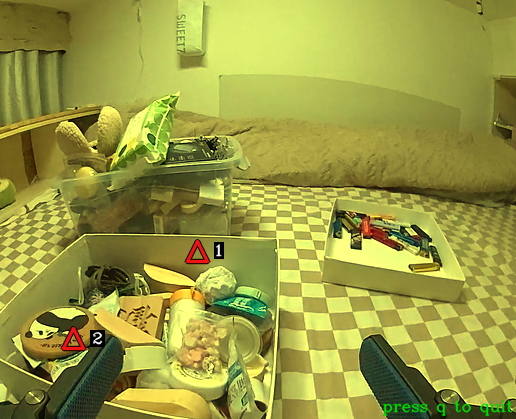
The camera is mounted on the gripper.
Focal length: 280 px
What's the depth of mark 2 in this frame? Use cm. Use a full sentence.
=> Mark 2 lies at roughly 21.6 centimeters from the camera.
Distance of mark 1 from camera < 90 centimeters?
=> Yes
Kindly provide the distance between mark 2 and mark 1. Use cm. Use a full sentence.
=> From mark 2 to mark 1 it is 20.6 centimeters.
